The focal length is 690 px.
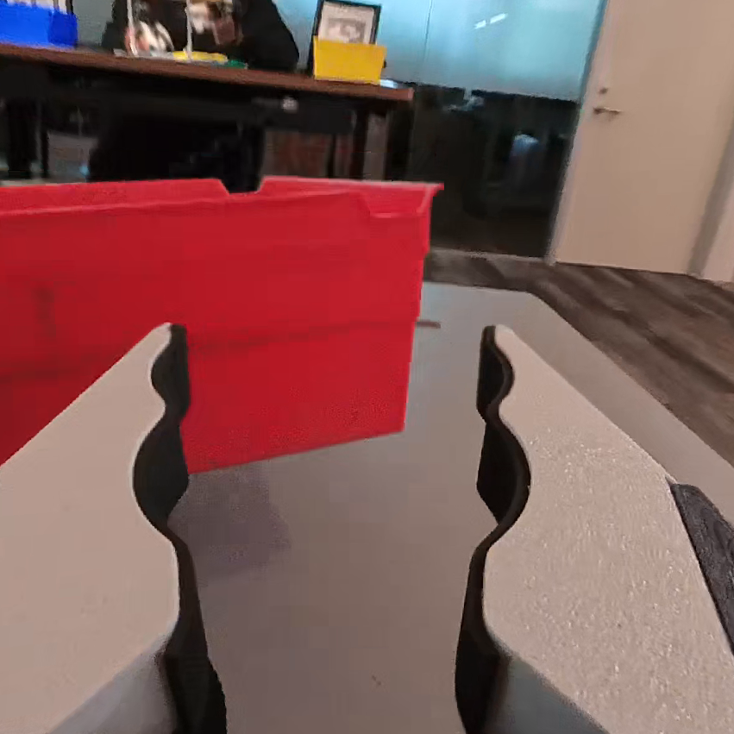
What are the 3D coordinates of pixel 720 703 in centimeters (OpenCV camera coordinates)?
(3.3, 3.2, 6.6)

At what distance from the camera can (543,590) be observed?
0.077m

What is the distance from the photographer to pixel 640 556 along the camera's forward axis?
8.1 cm

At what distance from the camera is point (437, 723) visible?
0.252m

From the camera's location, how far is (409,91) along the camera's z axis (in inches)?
70.55

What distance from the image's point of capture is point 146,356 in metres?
0.118

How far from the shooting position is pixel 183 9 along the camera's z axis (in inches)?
68.36

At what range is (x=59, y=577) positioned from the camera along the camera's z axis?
0.250 feet

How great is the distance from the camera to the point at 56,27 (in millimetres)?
1999

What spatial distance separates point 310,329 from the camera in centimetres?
26.1
